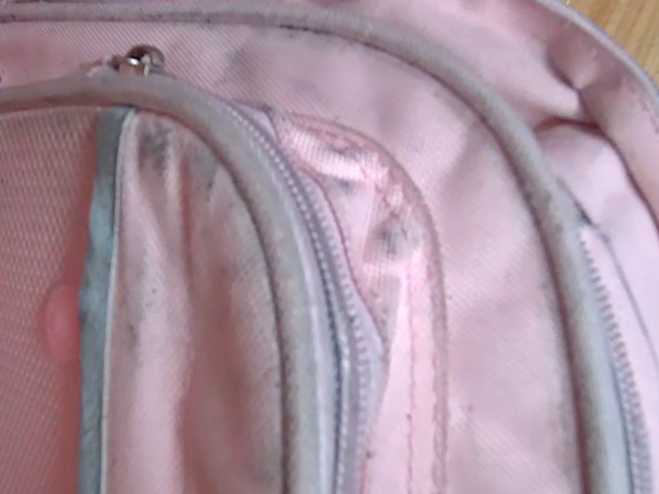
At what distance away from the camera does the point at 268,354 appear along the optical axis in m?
0.094

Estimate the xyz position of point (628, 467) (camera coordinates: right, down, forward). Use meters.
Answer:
(0.045, 0.032, 0.102)

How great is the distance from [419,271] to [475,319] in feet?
0.037

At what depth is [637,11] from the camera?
30.2 cm

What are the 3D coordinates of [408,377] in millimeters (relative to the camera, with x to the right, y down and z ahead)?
(13, 20, 107)

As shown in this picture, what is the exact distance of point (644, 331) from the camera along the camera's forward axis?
0.348 feet

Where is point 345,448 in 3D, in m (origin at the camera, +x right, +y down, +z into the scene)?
(0.002, 0.026, 0.089)

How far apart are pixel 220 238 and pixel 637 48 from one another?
0.850 ft

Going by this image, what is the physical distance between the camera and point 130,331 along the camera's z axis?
11.3 centimetres

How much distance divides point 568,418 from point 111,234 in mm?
81

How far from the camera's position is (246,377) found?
0.096m

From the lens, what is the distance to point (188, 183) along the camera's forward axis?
109 millimetres

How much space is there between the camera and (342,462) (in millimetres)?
88

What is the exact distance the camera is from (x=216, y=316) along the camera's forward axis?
0.338 ft

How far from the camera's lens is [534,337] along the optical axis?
104 millimetres

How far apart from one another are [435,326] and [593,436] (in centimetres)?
2.8
